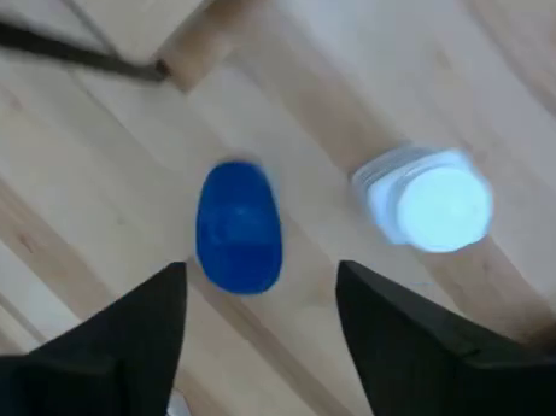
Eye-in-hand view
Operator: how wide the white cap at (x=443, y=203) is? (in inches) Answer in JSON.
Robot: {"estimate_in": 1.6}
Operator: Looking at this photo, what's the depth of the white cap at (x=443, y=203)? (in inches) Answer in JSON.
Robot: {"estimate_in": 6.6}
